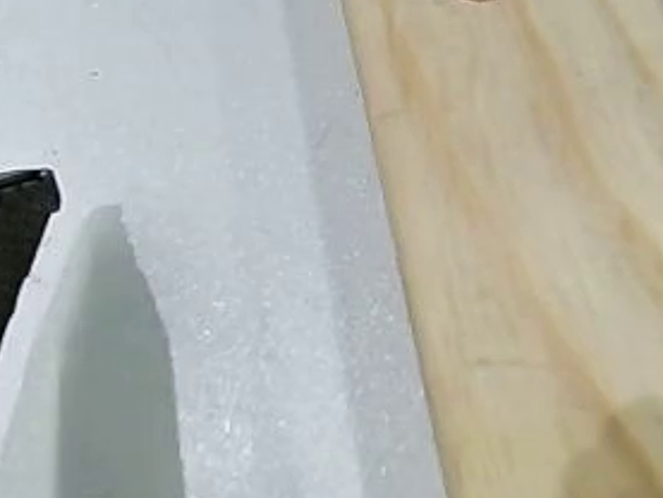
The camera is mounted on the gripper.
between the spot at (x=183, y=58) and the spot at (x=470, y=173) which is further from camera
the spot at (x=183, y=58)
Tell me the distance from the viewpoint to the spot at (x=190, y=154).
11.8 cm
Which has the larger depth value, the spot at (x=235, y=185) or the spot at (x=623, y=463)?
the spot at (x=235, y=185)
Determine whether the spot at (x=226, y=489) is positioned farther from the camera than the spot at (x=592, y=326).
yes
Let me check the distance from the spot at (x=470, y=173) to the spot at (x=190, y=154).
5.7 cm
